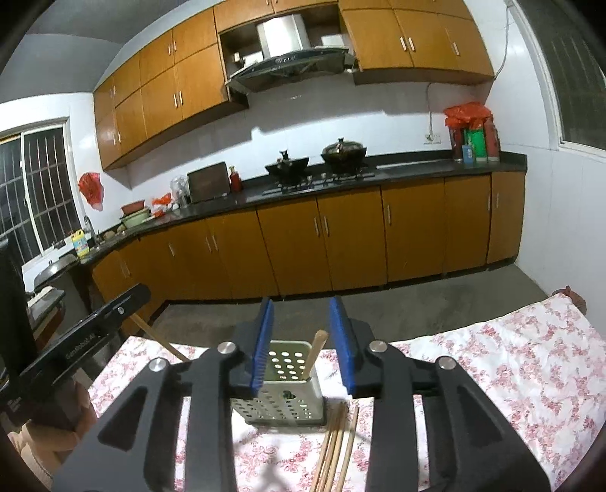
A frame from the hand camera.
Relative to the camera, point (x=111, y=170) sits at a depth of 1.8m.
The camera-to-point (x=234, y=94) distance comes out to 1.4m.
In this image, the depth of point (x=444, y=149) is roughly 1.6m.
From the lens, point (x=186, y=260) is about 1.7m away.
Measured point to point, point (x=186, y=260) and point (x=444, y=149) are 2.3m apart.
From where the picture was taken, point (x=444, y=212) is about 1.3m away.
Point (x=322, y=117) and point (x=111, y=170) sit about 2.3m from each other.
